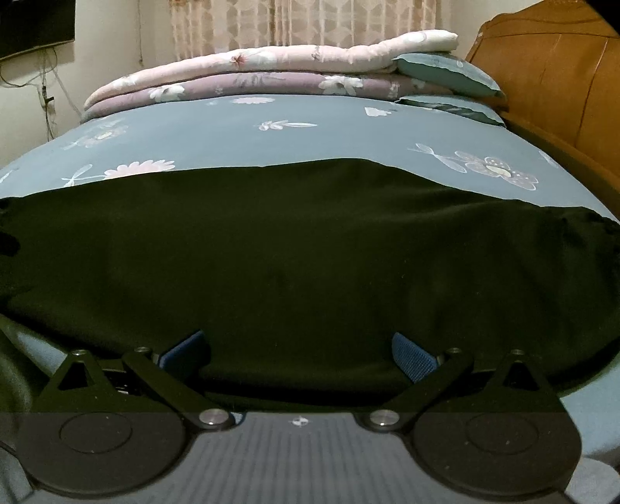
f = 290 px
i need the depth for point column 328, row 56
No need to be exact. about 34 in
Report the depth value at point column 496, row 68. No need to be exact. about 32 in
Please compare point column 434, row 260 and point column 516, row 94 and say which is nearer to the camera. point column 434, row 260
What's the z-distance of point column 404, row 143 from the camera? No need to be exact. about 17 in
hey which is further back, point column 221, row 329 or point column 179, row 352 point column 221, row 329
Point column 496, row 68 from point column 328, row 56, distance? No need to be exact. about 30 in
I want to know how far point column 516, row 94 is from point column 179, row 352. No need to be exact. about 48 in
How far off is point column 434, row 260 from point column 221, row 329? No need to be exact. about 6 in
